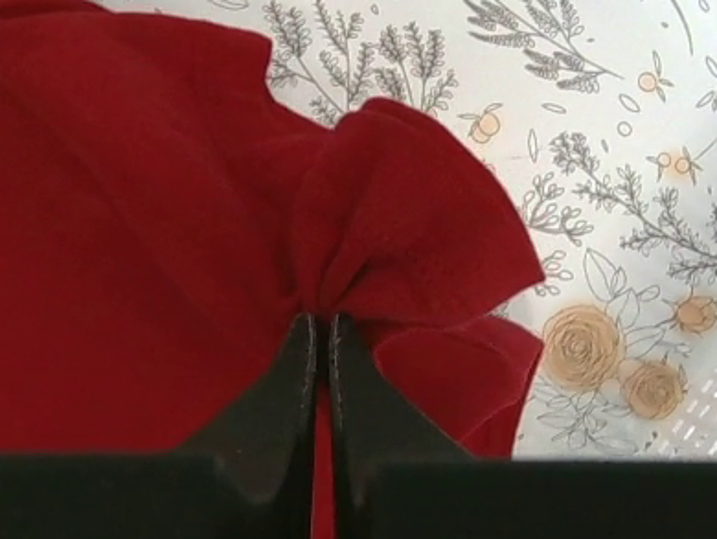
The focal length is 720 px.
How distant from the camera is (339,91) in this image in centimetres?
30.2

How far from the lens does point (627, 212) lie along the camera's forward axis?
323mm

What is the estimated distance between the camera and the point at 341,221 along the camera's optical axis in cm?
14.5

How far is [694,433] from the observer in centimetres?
32.0

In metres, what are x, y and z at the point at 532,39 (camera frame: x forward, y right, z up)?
(0.308, 0.075, 0.099)

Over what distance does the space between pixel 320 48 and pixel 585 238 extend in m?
0.14

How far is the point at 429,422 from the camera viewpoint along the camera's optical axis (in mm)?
92

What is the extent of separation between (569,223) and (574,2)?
95mm

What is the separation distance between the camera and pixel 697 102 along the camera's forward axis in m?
0.32

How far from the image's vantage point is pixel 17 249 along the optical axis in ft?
0.88

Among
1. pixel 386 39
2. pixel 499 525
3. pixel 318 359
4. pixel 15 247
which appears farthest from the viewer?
pixel 386 39

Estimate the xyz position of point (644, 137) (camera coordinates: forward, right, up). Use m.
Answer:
(0.319, 0.126, 0.059)

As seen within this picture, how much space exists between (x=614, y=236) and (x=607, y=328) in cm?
4.1

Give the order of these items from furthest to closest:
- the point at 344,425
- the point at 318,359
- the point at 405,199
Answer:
the point at 405,199 > the point at 318,359 > the point at 344,425

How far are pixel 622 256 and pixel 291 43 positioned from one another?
0.17 metres

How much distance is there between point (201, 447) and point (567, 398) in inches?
10.83

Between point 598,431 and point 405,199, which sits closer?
point 405,199

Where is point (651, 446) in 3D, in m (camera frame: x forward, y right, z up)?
(0.336, 0.133, -0.080)

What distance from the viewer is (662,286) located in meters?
0.33

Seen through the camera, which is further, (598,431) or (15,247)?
(598,431)

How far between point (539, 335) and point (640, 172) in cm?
8.5

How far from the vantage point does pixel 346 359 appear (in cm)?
11.7

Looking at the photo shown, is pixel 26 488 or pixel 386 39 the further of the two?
pixel 386 39
